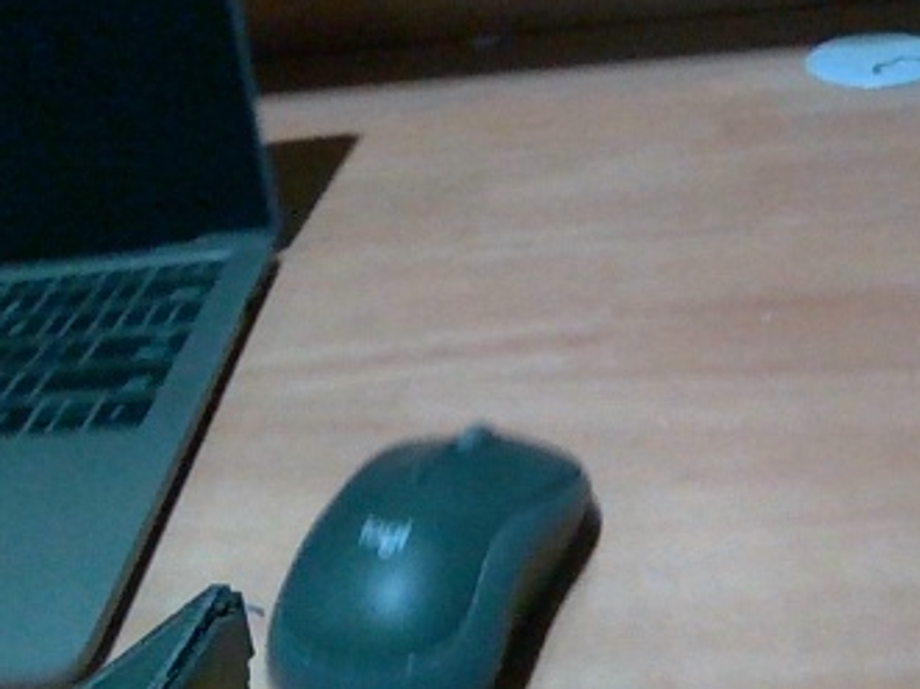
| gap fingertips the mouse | 0.141 meters |
